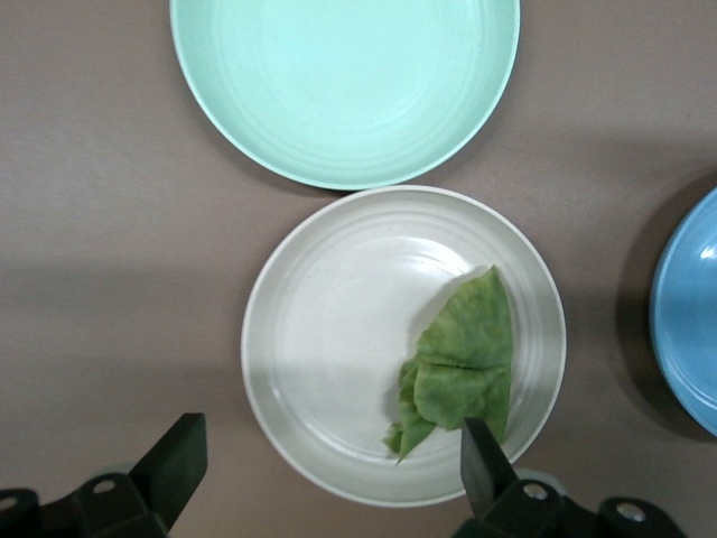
<question>If I'm looking through this camera, how far away is the beige plate @ <336, 303>? Roughly is fine. Reply in plain English.</question>
<answer>I'd say 280 mm.</answer>
<question>Where in the image can you see the lettuce?</question>
<answer><459, 364></answer>
<question>Report the depth value at pixel <443, 173>. Roughly is fine. Reply in plain English.</question>
<answer>Pixel <443, 173> sits about 282 mm away.</answer>
